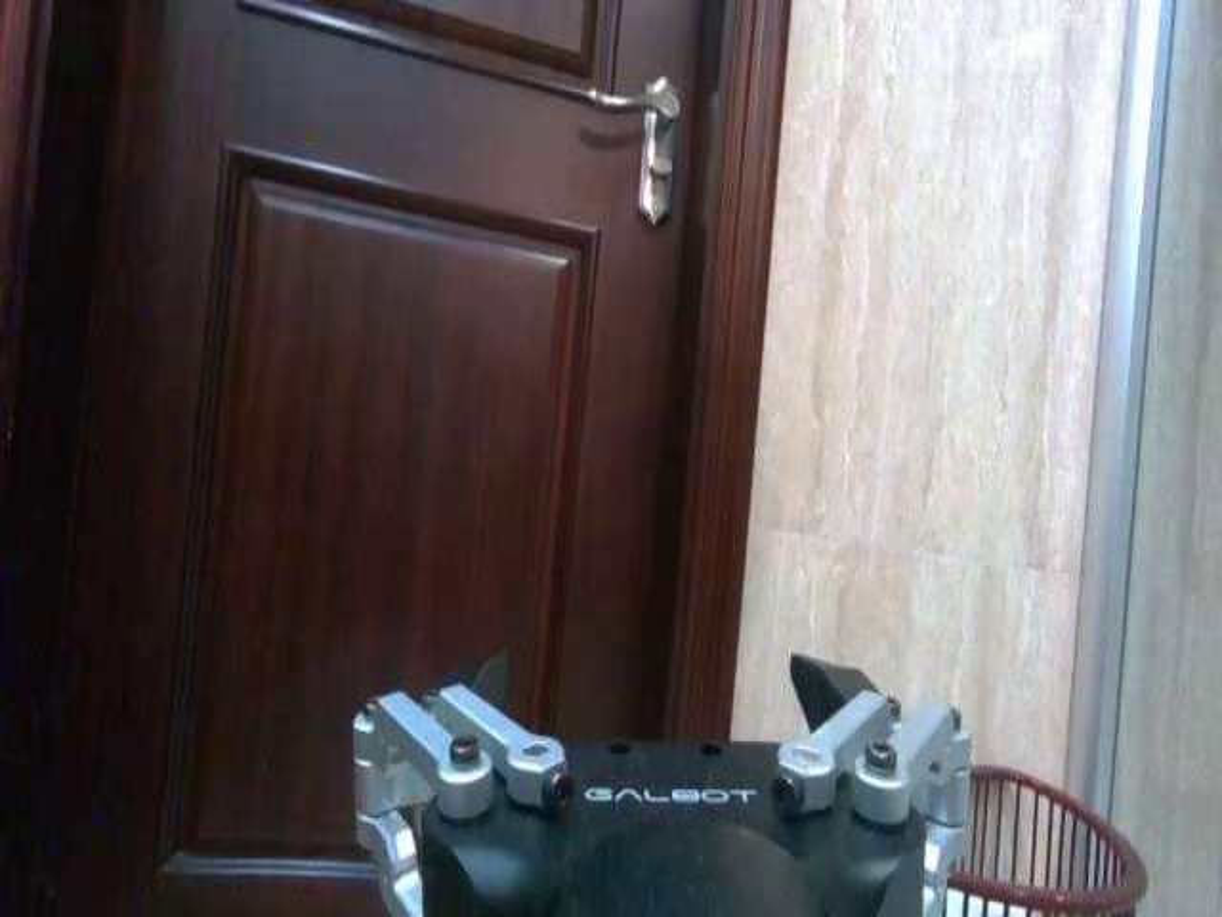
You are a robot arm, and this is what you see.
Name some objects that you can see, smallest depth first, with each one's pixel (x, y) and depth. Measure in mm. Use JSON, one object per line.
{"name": "dark brown wooden door", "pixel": [384, 390], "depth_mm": 758}
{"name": "red wire basket", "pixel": [1037, 851], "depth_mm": 775}

